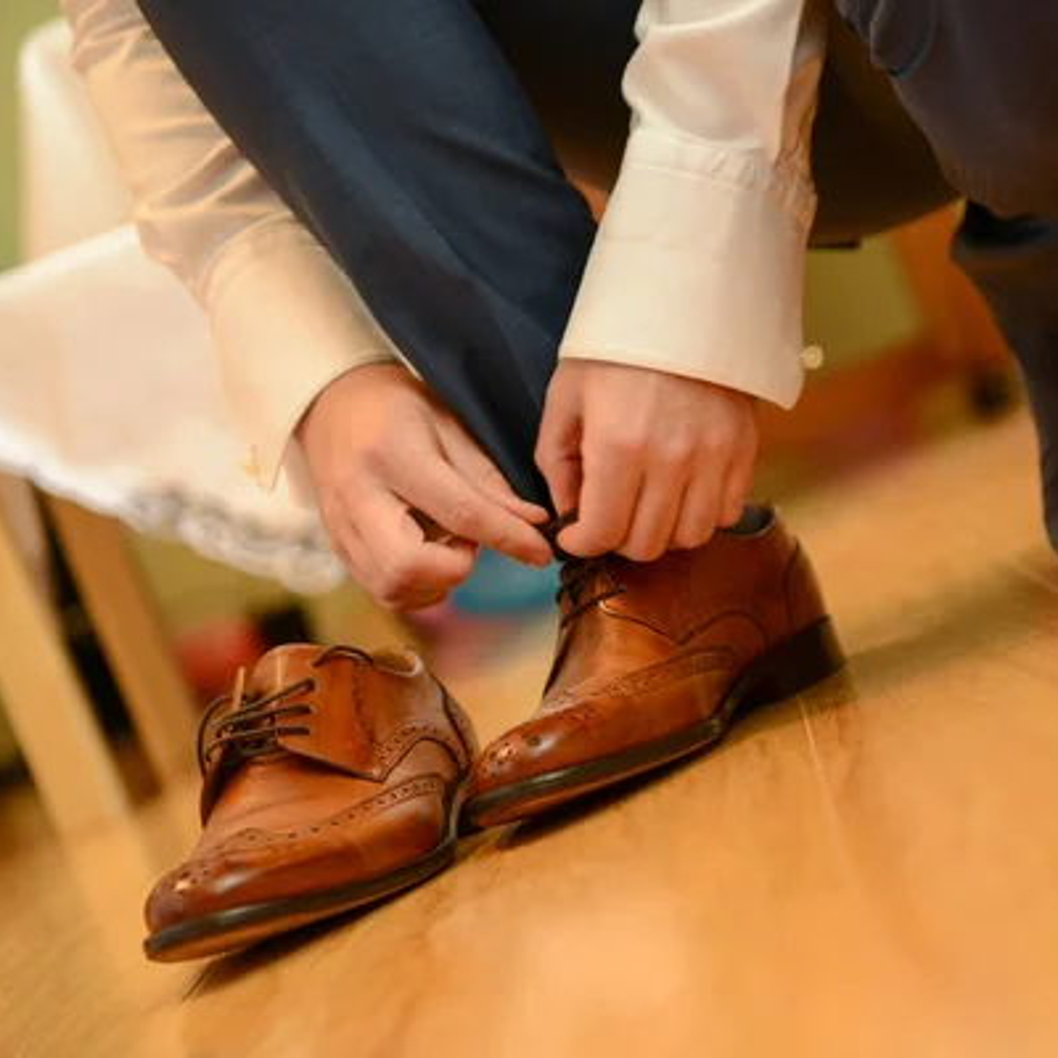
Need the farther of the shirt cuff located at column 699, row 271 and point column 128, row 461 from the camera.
point column 128, row 461

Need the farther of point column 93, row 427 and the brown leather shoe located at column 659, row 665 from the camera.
point column 93, row 427

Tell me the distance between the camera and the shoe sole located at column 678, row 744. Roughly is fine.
1.2 m

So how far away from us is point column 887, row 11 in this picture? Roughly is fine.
1.1 m

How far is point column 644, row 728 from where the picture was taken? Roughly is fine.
1.2 m

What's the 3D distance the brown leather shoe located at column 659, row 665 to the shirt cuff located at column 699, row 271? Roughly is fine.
0.2 m

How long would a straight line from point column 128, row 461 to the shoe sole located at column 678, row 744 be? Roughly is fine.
1.0 m

